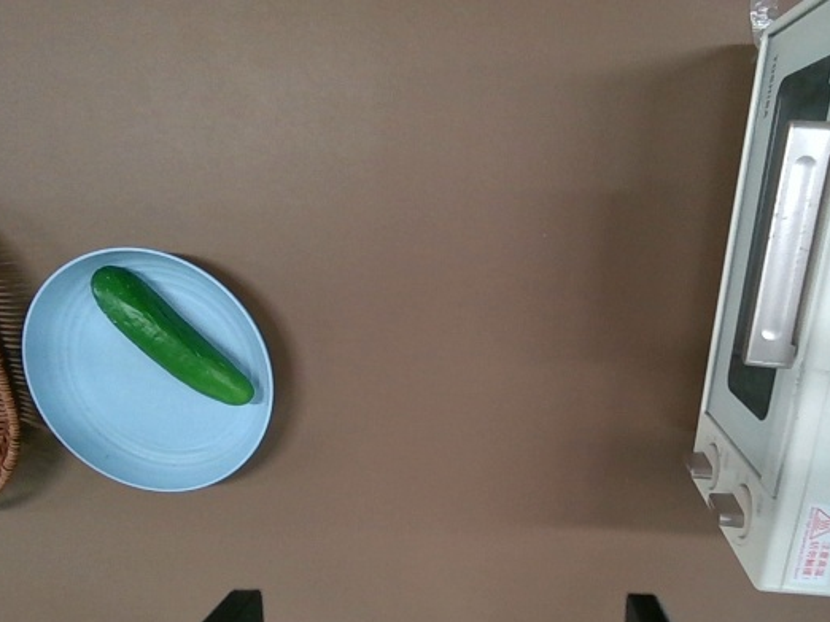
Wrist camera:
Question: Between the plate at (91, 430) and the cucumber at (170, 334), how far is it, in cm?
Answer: 14.5

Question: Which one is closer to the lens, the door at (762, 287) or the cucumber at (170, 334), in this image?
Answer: door

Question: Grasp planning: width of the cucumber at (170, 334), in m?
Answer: 0.044

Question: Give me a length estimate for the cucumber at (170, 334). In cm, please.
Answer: 15.9

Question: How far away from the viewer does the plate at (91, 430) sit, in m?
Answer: 0.568

